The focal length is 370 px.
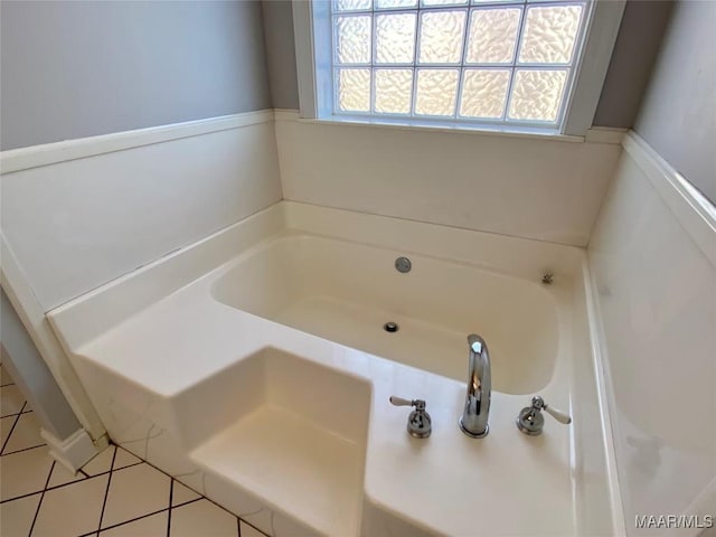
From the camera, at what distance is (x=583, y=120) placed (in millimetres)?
1275

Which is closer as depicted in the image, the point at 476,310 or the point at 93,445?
the point at 93,445

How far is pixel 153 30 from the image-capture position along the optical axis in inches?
46.6

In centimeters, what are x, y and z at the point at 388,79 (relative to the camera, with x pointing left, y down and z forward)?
(-13, -81, 160)

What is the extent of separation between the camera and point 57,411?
119 centimetres

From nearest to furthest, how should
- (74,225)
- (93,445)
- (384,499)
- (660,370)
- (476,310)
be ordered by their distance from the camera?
(660,370) < (384,499) < (74,225) < (93,445) < (476,310)

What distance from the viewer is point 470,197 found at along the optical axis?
1559mm

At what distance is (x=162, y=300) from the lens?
4.54 ft

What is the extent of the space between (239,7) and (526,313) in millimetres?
1683

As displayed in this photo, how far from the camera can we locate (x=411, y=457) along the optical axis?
2.79 ft

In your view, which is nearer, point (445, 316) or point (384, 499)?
point (384, 499)

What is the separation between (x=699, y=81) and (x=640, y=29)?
514 mm

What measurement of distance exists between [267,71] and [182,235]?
2.74ft

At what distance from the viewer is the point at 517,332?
1562mm

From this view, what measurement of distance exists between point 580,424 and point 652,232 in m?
0.47

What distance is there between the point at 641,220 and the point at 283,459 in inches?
45.2

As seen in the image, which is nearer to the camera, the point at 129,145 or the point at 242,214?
the point at 129,145

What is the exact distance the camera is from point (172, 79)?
1.27 metres

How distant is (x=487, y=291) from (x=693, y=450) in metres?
1.19

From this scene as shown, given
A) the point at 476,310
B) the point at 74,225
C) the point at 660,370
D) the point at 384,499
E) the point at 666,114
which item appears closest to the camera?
the point at 660,370

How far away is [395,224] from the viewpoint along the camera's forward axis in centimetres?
174

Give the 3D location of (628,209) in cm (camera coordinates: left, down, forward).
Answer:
(-74, -16, 102)

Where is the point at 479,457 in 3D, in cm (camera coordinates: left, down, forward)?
(-28, 44, 86)
